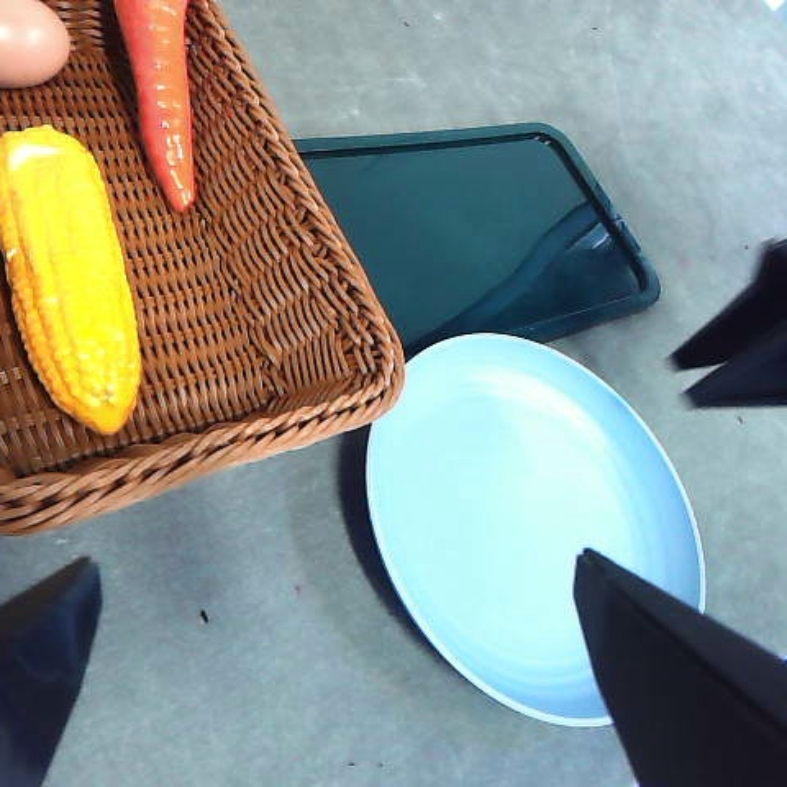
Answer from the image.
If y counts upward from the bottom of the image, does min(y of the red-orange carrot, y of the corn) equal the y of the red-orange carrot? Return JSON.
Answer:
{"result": "no"}
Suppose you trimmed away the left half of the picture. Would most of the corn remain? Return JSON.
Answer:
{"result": "no"}
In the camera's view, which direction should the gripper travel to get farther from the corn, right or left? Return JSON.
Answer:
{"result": "right"}
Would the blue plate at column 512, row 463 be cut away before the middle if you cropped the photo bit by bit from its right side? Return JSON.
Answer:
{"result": "yes"}
